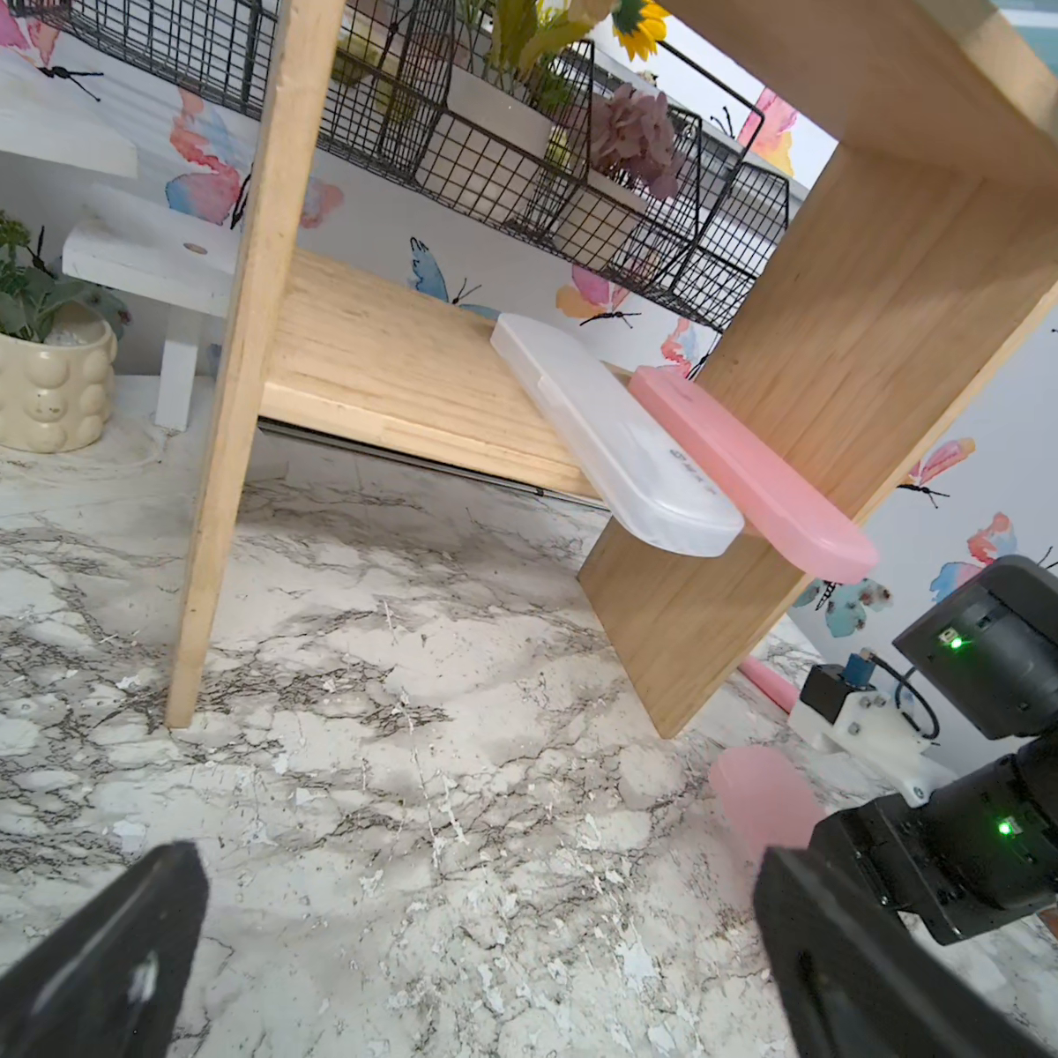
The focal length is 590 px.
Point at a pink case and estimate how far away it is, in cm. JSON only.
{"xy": [791, 516], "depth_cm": 32.6}
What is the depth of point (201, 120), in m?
0.483
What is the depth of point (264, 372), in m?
0.228
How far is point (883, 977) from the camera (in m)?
0.068
